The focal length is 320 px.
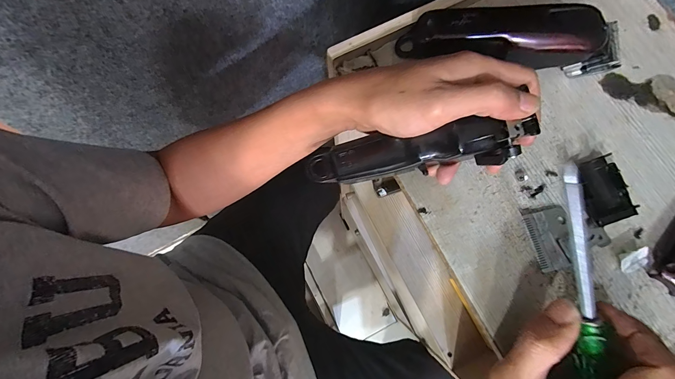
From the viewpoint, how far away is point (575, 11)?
0.840 ft

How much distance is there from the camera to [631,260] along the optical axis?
24.2cm

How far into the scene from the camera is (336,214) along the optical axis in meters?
1.15

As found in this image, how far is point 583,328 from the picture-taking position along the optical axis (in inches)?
7.53

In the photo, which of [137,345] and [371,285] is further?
[371,285]

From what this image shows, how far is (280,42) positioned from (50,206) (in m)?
0.41

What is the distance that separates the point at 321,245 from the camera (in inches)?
44.81

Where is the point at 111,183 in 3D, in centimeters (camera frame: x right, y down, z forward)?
(-20.1, -0.5, 28.3)

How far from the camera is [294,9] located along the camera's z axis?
483 millimetres

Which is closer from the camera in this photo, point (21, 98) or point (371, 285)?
point (21, 98)

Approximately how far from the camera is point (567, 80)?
28.7 cm

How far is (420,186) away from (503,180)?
7.0 centimetres

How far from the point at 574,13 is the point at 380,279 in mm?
965

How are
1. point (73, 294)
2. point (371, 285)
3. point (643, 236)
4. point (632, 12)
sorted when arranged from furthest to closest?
point (371, 285) → point (632, 12) → point (643, 236) → point (73, 294)

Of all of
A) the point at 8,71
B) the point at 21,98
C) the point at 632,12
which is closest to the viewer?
the point at 632,12

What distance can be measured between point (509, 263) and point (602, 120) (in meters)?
0.15

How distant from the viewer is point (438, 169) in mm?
262

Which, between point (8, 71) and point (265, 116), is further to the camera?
point (8, 71)

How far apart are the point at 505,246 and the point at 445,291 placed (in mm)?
275

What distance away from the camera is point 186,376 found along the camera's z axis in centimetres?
31.4

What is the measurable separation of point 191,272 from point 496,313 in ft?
1.45

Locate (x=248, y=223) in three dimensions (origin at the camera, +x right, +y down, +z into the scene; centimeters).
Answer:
(-17.3, 6.6, 61.7)

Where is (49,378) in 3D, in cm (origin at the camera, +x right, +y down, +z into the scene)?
(-16.1, 10.6, 17.7)
